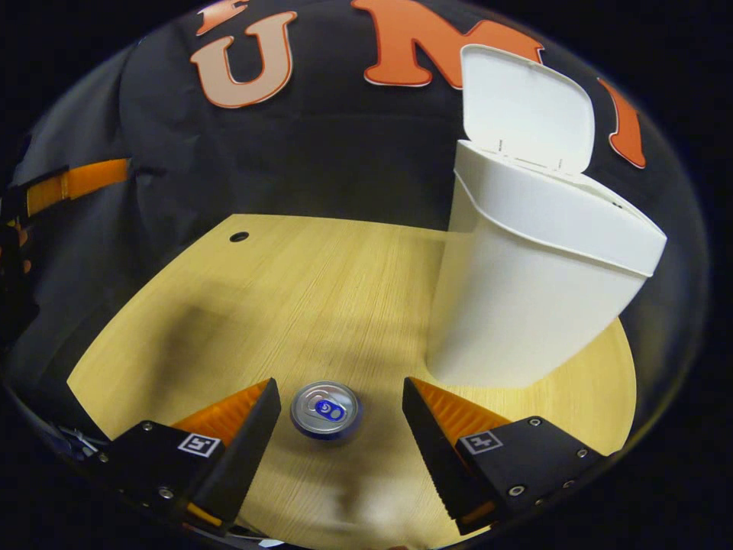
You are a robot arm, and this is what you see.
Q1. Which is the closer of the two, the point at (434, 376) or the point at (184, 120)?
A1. The point at (434, 376)

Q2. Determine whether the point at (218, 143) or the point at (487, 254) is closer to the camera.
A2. The point at (487, 254)

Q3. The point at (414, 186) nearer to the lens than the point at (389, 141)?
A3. No

